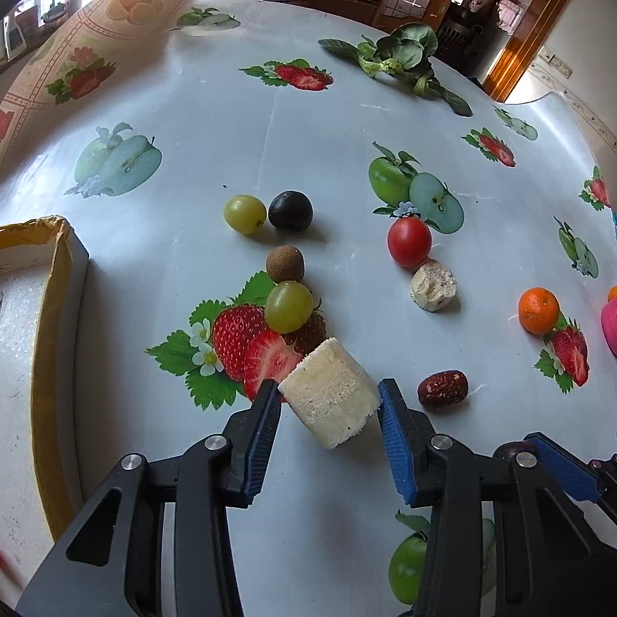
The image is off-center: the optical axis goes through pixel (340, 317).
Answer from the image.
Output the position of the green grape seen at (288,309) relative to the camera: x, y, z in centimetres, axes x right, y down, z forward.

(-1.9, -0.1, 14.3)

